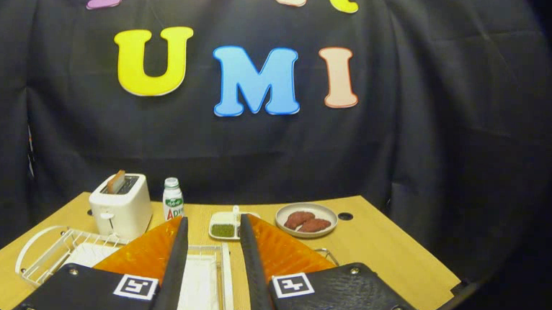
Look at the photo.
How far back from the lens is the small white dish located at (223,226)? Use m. 0.653 meters
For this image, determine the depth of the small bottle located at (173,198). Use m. 0.549 meters
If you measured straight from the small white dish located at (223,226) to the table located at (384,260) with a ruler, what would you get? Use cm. 46.8 centimeters
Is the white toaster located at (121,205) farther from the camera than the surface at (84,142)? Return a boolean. false
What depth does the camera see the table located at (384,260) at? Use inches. 19.7 inches
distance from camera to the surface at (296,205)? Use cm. 78.3 centimeters
